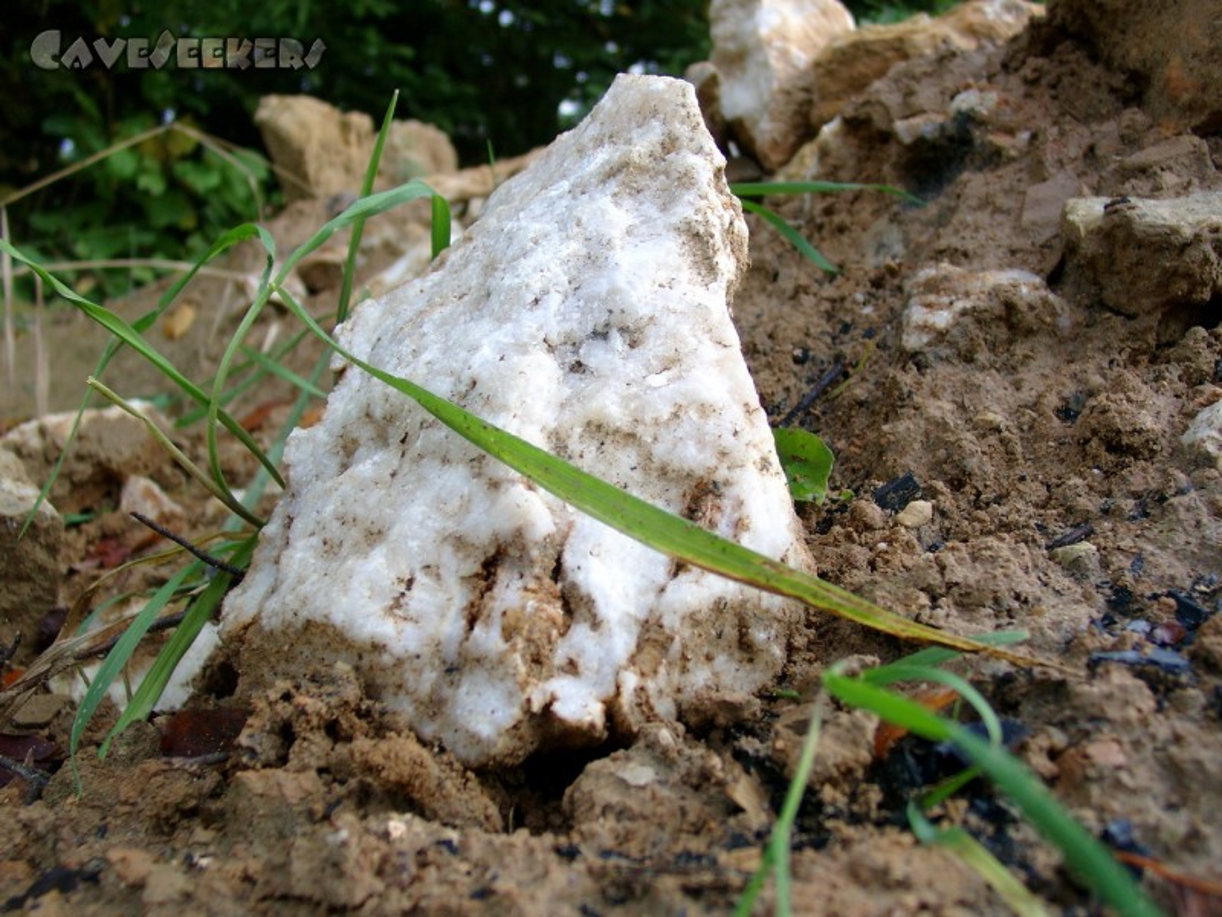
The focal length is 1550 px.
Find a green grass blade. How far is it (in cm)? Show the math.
Location: (659, 521)
Edge pixels: (286, 301), (1031, 662)
Apparent span = sqrt((1031 - 286)^2 + (662 - 301)^2) = 828 px
Actual span ≈ 16.0 cm
Distance = focal length * actual span / apparent span = 1550 * 16.0 / 828 = 30.0 cm
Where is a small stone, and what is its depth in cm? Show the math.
Location: (969, 307)
Edge pixels: (903, 320), (1051, 292)
Apparent span = sqrt((1051 - 903)^2 + (320 - 292)^2) = 151 px
Actual span ≈ 3.8 cm
Distance = focal length * actual span / apparent span = 1550 * 3.8 / 151 = 39.0 cm
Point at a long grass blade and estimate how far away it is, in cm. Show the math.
Location: (362, 223)
Edge pixels: (338, 321), (396, 89)
Apparent span = sqrt((396 - 338)^2 + (321 - 89)^2) = 239 px
Actual span ≈ 6.4 cm
Distance = focal length * actual span / apparent span = 1550 * 6.4 / 239 = 41.5 cm
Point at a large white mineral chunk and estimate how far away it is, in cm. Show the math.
Location: (579, 388)
Edge pixels: (426, 737), (689, 89)
Apparent span = sqrt((689 - 426)^2 + (737 - 89)^2) = 699 px
Actual span ≈ 14.8 cm
Distance = focal length * actual span / apparent span = 1550 * 14.8 / 699 = 32.8 cm
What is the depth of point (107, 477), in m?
0.51
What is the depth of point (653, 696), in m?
0.31
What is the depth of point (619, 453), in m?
0.33
